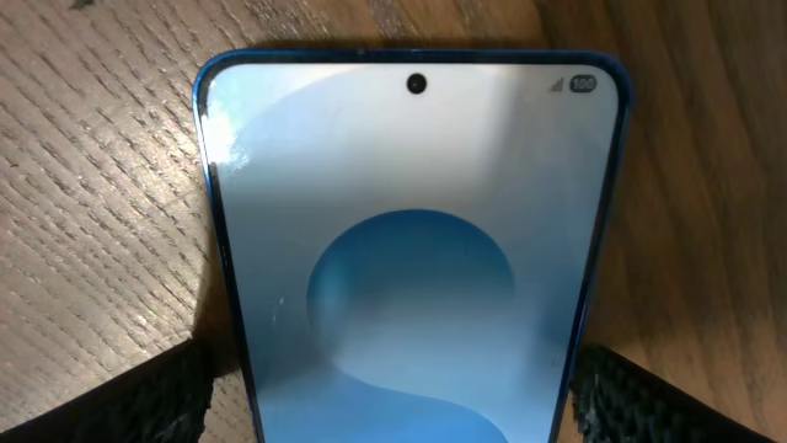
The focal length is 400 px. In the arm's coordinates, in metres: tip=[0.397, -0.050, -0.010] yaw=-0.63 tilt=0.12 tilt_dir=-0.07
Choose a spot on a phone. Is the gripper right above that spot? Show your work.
Phone: at (411, 166)
Spot straight below the gripper: (393, 363)
Gap right in the picture ≈ 0.002 m
Gap up in the picture ≈ 0.048 m
Picture right, in the arm's axes = (cos(yaw), sin(yaw)) = (cos(-0.63), sin(-0.63)) = (0.808, -0.589)
Picture up, in the arm's axes = (-sin(yaw), cos(yaw)) = (0.589, 0.808)
Move = gap right × picture right + gap up × picture up = 0.002 × (0.808, -0.589) + 0.048 × (0.589, 0.808) = (0.030, 0.038) m
Target = tip + move = (0.397, -0.050) + (0.030, 0.038) = (0.427, -0.012) m
Length of the move = √(0.030² + 0.038²) = 0.048 m
Lined up (within 0.02 m)? 0.048 ≥ 0.02, so no
